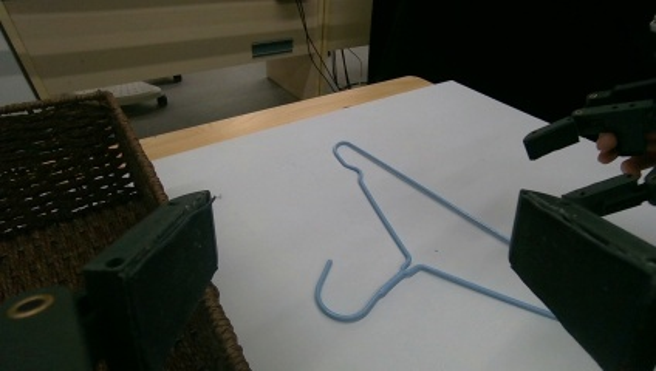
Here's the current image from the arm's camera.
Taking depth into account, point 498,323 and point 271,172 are 284 mm apart.
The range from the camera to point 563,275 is 74 mm.
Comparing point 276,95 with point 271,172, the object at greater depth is point 276,95.
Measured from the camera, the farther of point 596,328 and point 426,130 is point 426,130.
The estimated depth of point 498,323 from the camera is 274 mm.
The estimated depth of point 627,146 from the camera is 257 mm.
